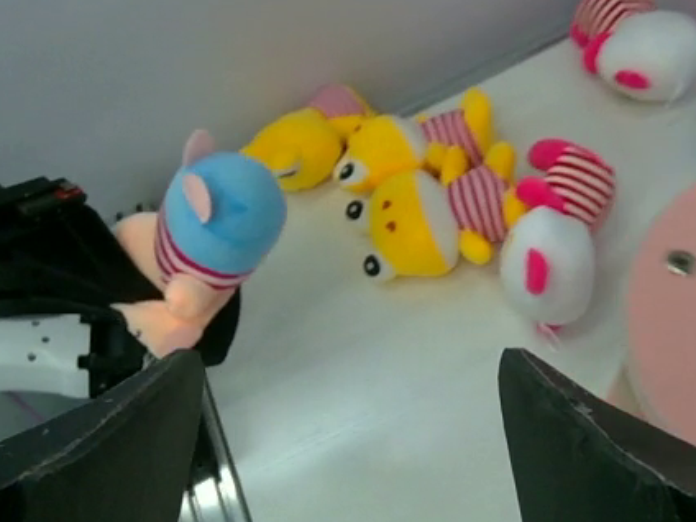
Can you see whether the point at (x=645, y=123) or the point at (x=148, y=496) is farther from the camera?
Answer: the point at (x=645, y=123)
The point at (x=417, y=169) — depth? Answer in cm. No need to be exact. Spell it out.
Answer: seventy-two centimetres
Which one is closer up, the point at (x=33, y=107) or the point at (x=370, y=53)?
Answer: the point at (x=33, y=107)
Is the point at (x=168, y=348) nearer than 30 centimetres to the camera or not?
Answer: no
